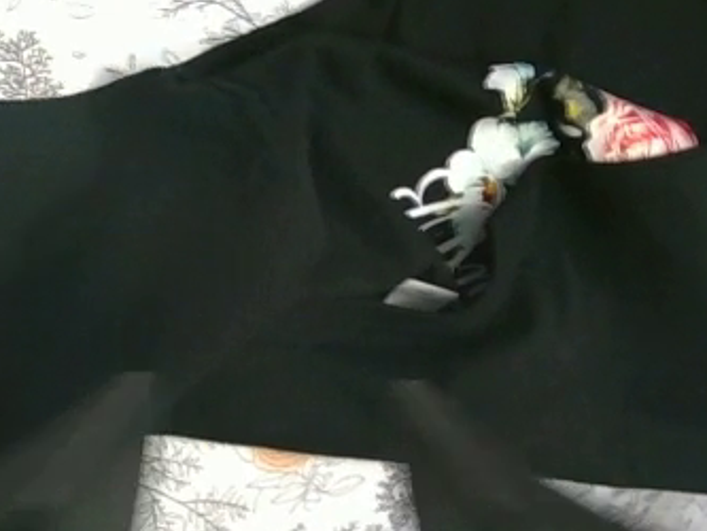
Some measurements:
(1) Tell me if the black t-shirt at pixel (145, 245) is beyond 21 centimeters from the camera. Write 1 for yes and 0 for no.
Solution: 1
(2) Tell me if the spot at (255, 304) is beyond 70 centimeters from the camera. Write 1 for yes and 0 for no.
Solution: 0
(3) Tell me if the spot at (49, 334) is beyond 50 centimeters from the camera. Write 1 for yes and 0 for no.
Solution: 0
